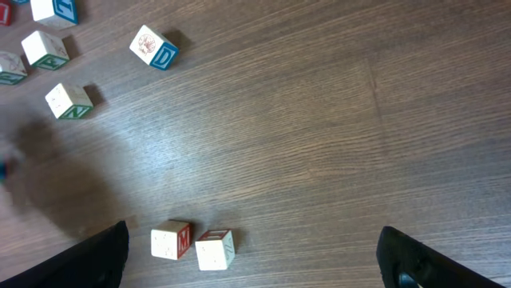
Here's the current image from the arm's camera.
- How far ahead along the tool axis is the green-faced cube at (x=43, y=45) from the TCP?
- Roughly 24.2 cm.
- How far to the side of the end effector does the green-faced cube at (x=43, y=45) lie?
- Looks like 24.3 cm to the left.
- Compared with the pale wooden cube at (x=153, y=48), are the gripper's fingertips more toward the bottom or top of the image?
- The gripper's fingertips are closer to the bottom edge than the pale wooden cube at (x=153, y=48).
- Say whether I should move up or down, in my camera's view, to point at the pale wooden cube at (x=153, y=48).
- Up in the wrist-cam view.
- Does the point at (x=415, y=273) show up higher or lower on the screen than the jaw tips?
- In the photo, the point at (x=415, y=273) appears lower than the jaw tips.
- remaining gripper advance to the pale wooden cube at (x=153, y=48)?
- Approx. 20.6 cm.
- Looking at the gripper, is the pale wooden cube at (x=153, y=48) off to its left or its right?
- Pretty sure it's left.
